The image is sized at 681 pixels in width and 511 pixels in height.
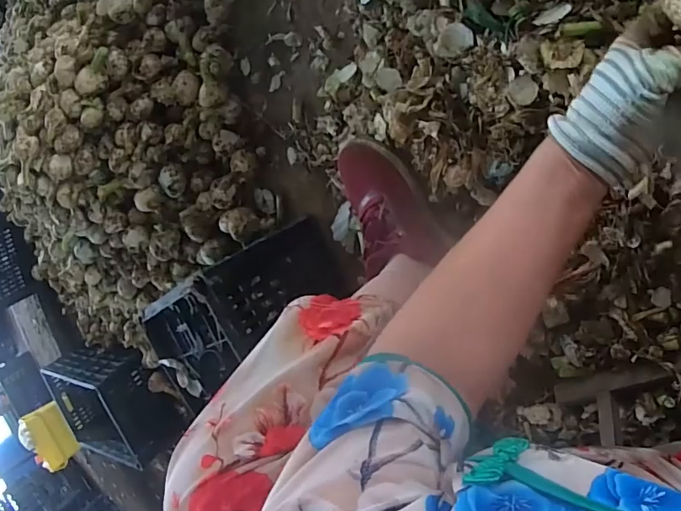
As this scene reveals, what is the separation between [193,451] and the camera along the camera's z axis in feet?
1.178

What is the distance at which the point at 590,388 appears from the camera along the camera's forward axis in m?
0.581

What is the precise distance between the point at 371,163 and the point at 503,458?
16.64 inches

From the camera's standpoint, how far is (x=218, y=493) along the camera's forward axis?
321mm

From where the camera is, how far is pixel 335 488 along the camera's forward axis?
22.5 centimetres

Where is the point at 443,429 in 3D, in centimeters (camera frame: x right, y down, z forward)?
(5.2, 9.2, 26.0)

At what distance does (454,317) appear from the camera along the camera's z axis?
29.7 cm

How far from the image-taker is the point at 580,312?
557 mm

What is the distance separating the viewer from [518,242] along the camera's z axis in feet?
0.963

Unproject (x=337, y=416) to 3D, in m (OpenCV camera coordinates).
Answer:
(-0.005, 0.091, 0.287)

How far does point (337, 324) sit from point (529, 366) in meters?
0.320

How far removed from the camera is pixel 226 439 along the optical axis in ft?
1.184

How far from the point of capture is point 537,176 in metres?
0.291

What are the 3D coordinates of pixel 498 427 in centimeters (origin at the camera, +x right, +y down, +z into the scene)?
(21.8, 24.9, 69.1)
